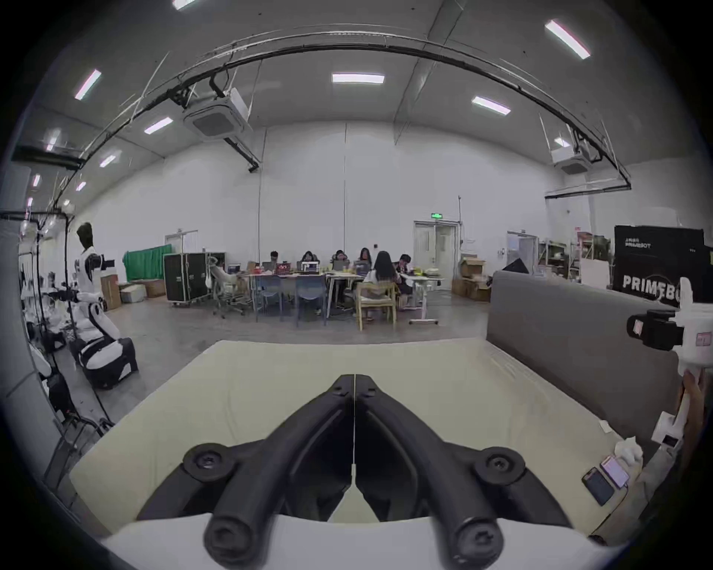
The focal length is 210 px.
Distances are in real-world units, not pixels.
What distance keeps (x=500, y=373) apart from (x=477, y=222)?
6847mm

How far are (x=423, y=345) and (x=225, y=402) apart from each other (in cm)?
123.5

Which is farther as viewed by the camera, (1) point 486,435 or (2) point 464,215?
(2) point 464,215

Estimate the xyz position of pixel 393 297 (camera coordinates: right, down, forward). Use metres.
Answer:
(0.577, 0.172, 3.281)

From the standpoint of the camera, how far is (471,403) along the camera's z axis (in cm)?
73.1

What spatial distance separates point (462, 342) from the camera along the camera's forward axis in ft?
4.470

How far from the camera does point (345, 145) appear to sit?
5.686 metres

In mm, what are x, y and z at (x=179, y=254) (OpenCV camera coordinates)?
(-4173, -757, 3814)

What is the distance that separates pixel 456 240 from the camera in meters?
6.393

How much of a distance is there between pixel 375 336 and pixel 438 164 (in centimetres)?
609.8

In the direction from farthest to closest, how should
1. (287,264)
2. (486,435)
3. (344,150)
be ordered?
(344,150), (287,264), (486,435)

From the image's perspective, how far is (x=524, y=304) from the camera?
100.8 cm

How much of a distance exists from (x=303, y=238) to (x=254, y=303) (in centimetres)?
295.1

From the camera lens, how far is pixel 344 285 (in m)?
4.817

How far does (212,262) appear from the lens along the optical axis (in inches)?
134.56

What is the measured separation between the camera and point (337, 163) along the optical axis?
227.33 inches

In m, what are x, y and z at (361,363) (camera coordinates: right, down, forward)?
(0.023, 0.443, 1.158)

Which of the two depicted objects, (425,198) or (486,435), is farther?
(425,198)

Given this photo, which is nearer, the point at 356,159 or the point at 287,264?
the point at 287,264

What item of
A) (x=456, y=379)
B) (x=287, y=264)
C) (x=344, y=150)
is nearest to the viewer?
(x=456, y=379)

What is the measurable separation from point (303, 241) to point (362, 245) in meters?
1.740

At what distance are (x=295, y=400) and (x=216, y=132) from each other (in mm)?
4194

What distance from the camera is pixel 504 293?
3.944ft
